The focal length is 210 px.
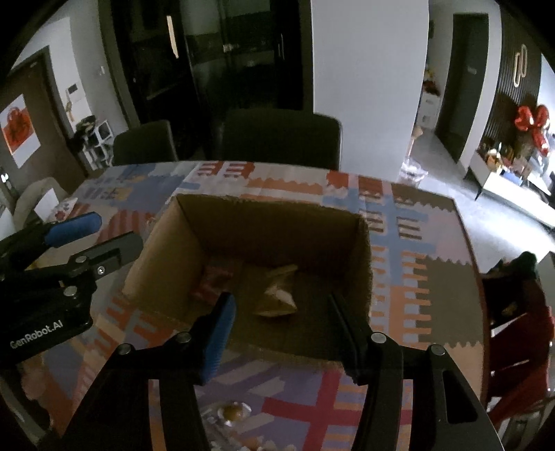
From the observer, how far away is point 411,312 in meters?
0.279

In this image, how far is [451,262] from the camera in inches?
12.71

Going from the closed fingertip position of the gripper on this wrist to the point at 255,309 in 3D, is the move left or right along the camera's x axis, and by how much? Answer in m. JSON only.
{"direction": "left", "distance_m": 0.036}

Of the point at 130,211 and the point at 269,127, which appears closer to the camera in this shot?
the point at 130,211

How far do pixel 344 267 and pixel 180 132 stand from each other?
1778 mm

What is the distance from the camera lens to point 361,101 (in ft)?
3.047

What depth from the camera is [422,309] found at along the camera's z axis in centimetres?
27.8

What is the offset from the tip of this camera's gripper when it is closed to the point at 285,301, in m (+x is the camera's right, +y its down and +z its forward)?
(0.005, 0.045, 0.142)

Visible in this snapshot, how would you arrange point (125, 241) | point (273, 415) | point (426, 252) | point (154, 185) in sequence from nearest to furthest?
point (125, 241), point (273, 415), point (426, 252), point (154, 185)

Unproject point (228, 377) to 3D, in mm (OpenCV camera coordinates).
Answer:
(-72, 191, 245)

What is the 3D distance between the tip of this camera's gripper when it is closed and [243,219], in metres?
0.143

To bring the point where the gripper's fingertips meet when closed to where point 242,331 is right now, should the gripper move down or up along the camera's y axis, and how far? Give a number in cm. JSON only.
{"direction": "down", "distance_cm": 9.3}

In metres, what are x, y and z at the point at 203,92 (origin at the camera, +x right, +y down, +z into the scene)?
(-0.536, -1.022, 1.161)

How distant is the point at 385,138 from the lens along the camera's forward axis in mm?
1061

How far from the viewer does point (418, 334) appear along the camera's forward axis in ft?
0.839

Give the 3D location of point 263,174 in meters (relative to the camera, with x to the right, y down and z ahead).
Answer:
(-0.043, -0.158, 0.508)

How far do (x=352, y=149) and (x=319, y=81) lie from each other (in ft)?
1.554

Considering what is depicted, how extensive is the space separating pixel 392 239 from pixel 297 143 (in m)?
0.354

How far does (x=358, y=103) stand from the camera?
0.944 meters

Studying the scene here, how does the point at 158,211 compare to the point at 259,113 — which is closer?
the point at 158,211

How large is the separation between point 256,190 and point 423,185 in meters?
1.752

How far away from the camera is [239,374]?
0.247 metres

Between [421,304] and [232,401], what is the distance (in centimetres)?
32.2

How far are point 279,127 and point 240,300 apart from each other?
1.535ft

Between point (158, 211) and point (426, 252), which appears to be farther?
point (158, 211)

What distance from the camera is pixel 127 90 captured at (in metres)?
1.089

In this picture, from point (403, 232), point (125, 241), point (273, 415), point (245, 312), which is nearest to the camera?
point (125, 241)
